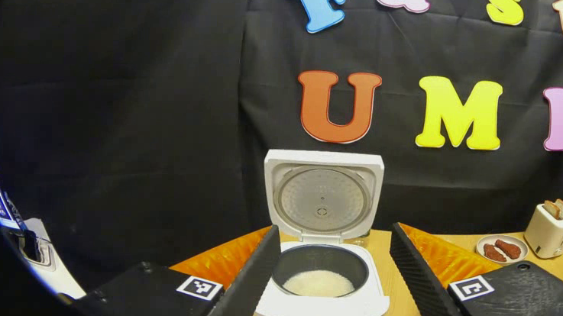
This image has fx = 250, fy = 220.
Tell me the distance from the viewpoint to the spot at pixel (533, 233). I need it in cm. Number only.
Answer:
40.9
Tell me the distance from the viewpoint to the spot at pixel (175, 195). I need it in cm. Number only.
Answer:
75.4
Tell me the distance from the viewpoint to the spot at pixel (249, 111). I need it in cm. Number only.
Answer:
90.9
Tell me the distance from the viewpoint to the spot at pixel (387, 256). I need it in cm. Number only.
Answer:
58.6
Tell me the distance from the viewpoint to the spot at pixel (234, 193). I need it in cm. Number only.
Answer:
95.7
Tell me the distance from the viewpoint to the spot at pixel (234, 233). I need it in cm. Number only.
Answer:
96.5
